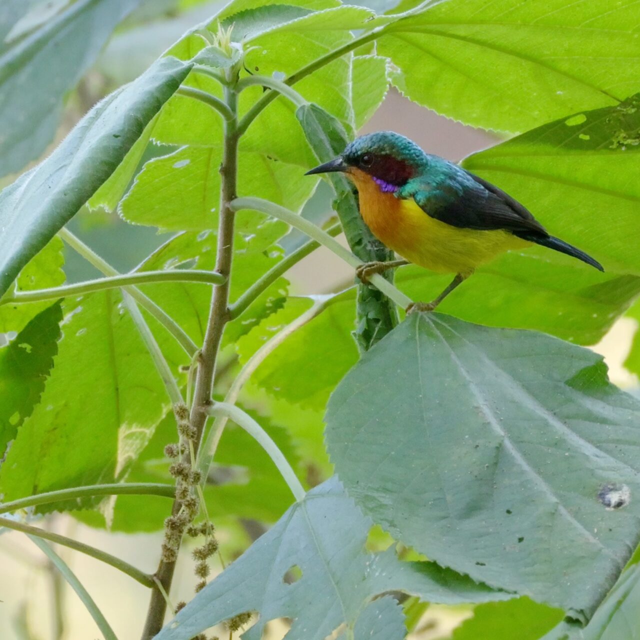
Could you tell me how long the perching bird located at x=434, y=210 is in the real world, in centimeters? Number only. 10
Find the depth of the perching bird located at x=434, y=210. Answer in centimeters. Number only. 41
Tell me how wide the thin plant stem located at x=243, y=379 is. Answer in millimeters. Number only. 4
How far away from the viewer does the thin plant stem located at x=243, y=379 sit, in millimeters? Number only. 408
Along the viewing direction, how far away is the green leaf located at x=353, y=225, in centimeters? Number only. 37
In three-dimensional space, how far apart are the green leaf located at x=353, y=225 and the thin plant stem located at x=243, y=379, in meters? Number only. 0.07
